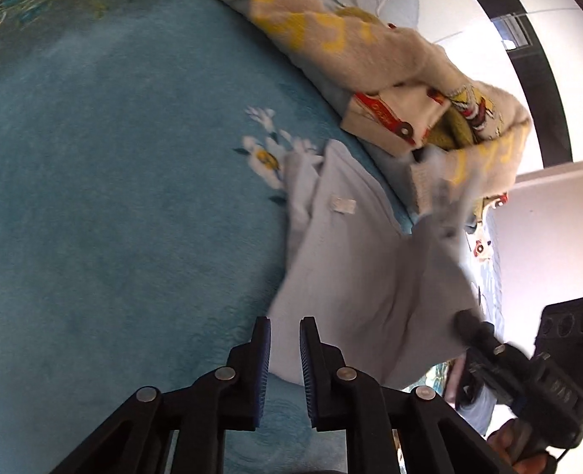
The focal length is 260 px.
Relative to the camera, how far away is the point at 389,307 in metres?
0.276

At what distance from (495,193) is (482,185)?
0.130 ft

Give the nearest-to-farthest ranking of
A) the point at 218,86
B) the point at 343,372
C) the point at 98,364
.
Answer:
1. the point at 343,372
2. the point at 98,364
3. the point at 218,86

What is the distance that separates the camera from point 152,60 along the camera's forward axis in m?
0.173

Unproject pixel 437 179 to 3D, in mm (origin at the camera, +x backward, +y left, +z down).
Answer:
(-341, -222, -90)

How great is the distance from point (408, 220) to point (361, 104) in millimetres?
200

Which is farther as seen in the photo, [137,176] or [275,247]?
[275,247]

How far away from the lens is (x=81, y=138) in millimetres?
130

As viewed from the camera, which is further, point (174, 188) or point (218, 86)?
point (218, 86)

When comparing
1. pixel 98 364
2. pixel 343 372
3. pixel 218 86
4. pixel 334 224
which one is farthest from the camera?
pixel 334 224

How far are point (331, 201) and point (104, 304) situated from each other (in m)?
0.232

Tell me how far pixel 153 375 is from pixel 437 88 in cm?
43.2

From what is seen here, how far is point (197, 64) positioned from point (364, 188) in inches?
9.68

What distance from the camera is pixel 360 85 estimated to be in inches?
10.81

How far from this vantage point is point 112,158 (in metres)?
0.146

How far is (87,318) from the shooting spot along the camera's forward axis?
0.119 meters

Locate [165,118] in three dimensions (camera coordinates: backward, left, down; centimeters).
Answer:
(-17.7, 10.1, -9.9)

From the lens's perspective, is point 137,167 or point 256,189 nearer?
point 137,167

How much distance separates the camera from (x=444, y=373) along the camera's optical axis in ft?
1.426

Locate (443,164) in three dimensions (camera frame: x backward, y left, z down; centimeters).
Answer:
(-33.0, -22.9, -11.1)

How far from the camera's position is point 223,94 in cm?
21.7

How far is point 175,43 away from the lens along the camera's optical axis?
189 mm

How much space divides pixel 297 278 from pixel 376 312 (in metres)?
0.111
